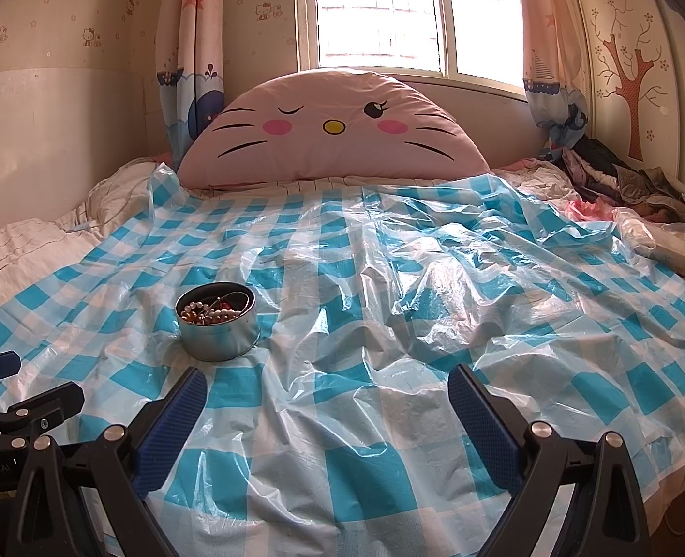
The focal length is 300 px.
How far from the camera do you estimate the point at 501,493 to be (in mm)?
140

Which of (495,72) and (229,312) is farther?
(495,72)

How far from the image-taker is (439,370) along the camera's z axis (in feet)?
0.89

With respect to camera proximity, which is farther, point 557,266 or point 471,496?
point 557,266

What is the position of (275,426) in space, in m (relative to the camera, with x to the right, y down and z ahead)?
(-0.050, 0.113, 0.204)

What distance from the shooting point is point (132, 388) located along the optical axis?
22.5 centimetres

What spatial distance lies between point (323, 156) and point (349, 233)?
0.50 meters

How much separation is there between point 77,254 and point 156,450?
0.65m

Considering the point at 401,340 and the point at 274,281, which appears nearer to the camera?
the point at 401,340

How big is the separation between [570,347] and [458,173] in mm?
815

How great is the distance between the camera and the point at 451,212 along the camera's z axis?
667 mm

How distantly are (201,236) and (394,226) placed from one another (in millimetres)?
447

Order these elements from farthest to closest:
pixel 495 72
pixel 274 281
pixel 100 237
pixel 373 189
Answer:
pixel 495 72 > pixel 373 189 > pixel 100 237 > pixel 274 281

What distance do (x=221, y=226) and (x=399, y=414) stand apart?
0.65 meters

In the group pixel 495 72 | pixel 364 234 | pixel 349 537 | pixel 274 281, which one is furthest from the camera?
pixel 495 72

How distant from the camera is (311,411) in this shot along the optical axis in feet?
0.71

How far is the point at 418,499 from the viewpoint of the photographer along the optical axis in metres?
0.14

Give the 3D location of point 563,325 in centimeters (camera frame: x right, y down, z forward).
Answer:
(25.4, 5.1, 26.8)

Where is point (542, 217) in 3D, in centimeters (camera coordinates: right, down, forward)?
(40.8, -12.7, 49.9)

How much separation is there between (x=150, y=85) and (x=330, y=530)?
1635 millimetres

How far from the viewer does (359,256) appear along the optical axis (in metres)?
0.45

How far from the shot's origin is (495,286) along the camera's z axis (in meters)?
0.35

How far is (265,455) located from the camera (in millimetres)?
180
